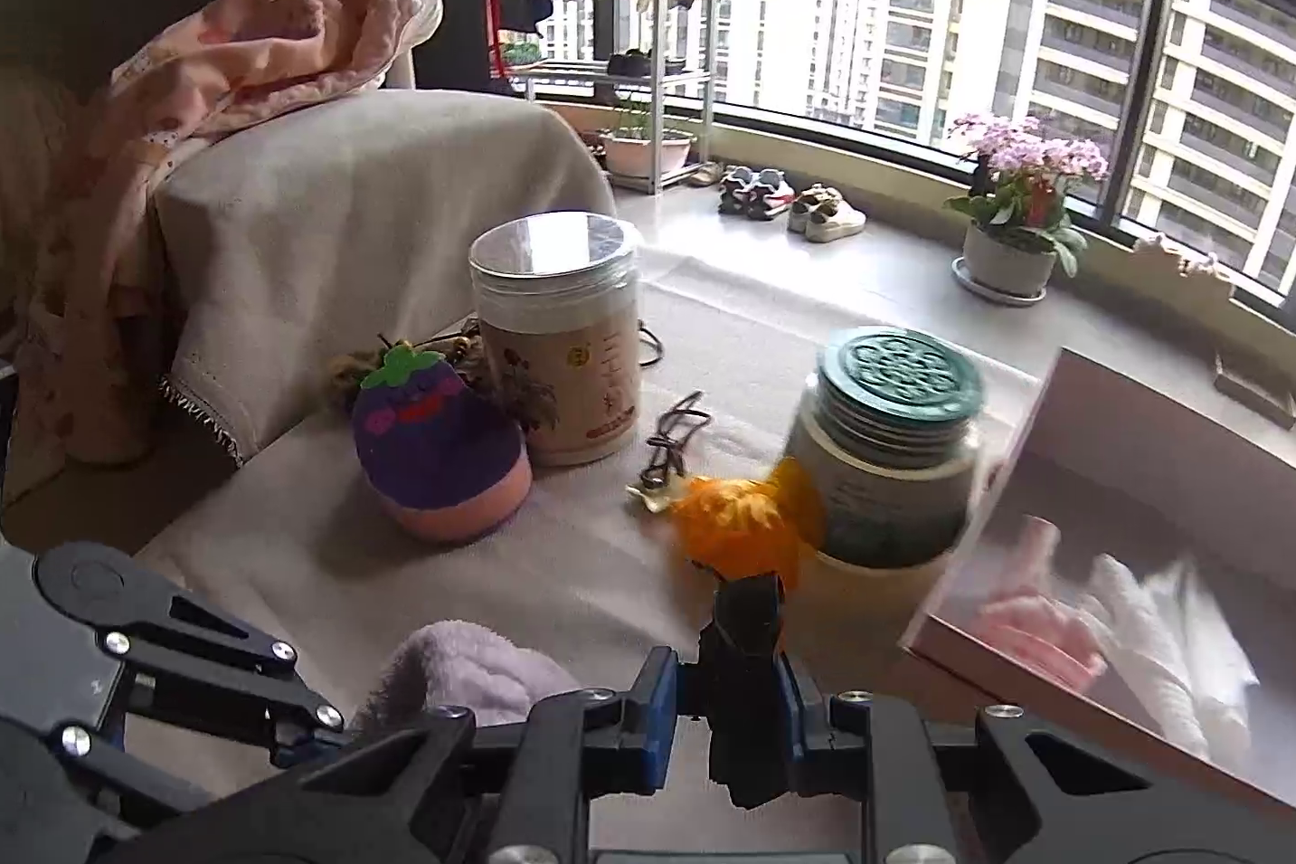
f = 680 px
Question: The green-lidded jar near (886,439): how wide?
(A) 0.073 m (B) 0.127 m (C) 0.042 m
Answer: A

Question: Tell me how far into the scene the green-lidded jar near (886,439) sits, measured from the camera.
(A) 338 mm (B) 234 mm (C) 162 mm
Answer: B

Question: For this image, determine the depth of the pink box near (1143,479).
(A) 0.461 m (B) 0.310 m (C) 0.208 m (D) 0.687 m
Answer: B

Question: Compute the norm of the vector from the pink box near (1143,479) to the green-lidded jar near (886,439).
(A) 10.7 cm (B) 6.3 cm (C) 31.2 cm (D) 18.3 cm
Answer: D

